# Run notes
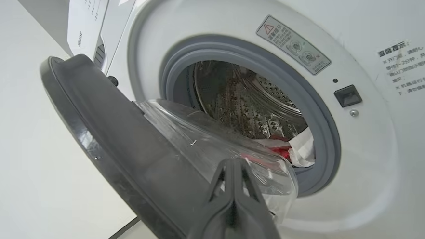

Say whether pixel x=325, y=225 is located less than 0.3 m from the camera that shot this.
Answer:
no
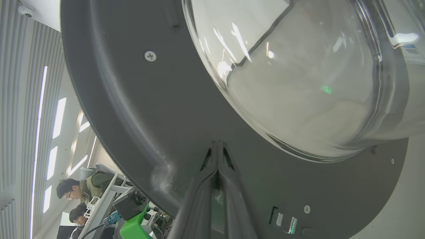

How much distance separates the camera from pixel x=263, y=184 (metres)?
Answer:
about 0.110 m
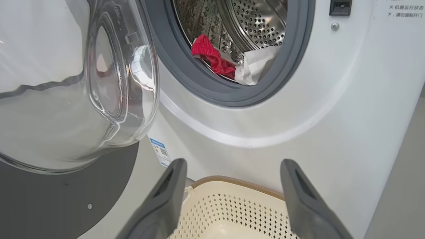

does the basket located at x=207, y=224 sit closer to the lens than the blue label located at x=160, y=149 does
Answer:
yes
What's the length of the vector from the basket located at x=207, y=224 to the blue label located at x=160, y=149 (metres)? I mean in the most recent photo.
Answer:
about 0.253 m
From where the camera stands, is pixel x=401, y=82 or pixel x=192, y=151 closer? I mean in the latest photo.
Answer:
pixel x=401, y=82
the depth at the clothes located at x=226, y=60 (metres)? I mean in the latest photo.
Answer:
about 0.509 m
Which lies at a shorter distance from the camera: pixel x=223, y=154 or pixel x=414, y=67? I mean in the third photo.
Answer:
pixel x=414, y=67
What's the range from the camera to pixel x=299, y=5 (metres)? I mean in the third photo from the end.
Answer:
about 0.189 m
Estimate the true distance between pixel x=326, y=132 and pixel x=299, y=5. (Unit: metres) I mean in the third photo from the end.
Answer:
about 0.145 m
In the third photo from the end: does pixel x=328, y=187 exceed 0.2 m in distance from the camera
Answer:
yes
